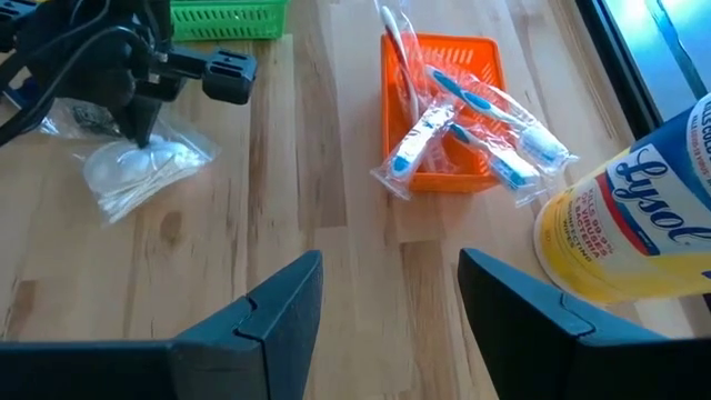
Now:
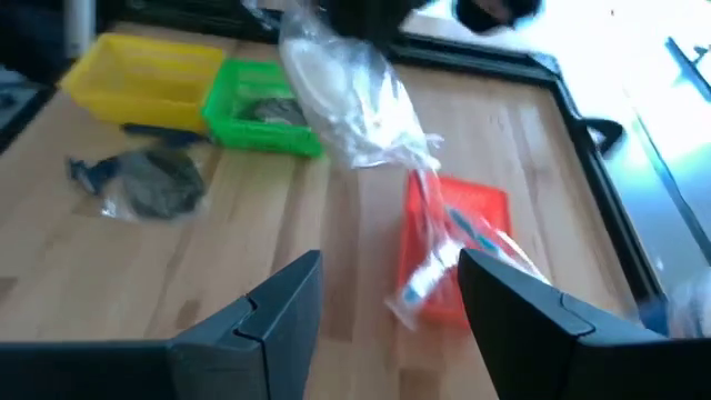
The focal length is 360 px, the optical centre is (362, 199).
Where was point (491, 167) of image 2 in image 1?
[475, 20]
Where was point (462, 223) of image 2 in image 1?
[448, 84]
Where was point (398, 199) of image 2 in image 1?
[375, 72]
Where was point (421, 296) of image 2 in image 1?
[412, 164]
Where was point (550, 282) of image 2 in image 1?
[547, 135]
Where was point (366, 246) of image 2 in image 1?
[347, 127]
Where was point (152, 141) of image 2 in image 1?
hidden
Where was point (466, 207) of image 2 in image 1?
[450, 65]
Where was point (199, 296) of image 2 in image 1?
[179, 206]
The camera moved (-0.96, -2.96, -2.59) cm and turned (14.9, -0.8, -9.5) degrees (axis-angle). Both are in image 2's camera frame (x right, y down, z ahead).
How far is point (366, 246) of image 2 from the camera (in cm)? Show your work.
Match in image 1: (347, 127)
Lens distortion: small
Corrected for the turn = (347, 127) rotated by (-14.9, 0.8, 9.5) degrees = (356, 220)
Disparity in y = 220 - 246 = -26 px
Pixels from centre = 220 - 199 = 21 px
Depth = (focal length * move down - pixels from centre * move ahead) / disparity = (360 * (-2.96) - 21 * (-2.59)) / (-26) = (-1065.6 - (-54.39)) / (-26) = -1011.21 / (-26) = 38.9 cm
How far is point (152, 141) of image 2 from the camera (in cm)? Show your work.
Match in image 1: hidden, so can't triangulate
Estimated depth: about 42.6 cm
